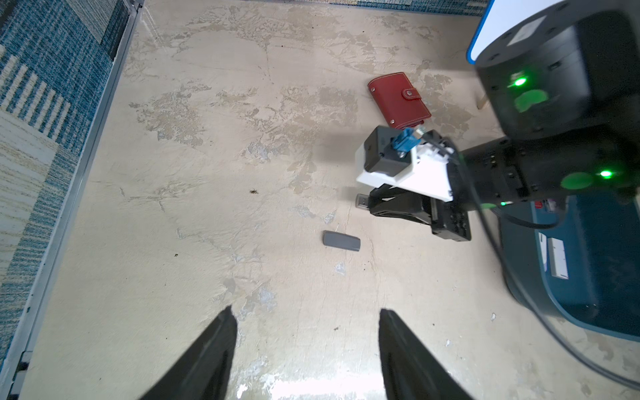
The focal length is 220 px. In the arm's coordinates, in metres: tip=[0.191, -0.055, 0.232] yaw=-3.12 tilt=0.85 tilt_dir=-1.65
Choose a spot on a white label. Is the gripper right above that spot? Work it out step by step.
White label: pixel (527, 29)
Spot straight below the gripper: (295, 300)
Gap right in the image ≈ 0.133 m
Gap up in the image ≈ 0.152 m
Image right, in the arm's axes = (cos(yaw), sin(yaw)) = (cos(-3.12), sin(-3.12)) = (-1.000, -0.022)
Image up, in the arm's axes = (-sin(yaw), cos(yaw)) = (0.022, -1.000)
Move = gap right · image right + gap up · image up = 0.133 · (-1.000, -0.022) + 0.152 · (0.022, -1.000) = (-0.130, -0.155) m
Goal = tip + move = (0.191, -0.055) + (-0.130, -0.155) = (0.061, -0.210) m
Length of the move = √((-0.130)² + (-0.155)²) = 0.202 m
Lined up (within 0.02 m)? 0.202 ≥ 0.02, so no
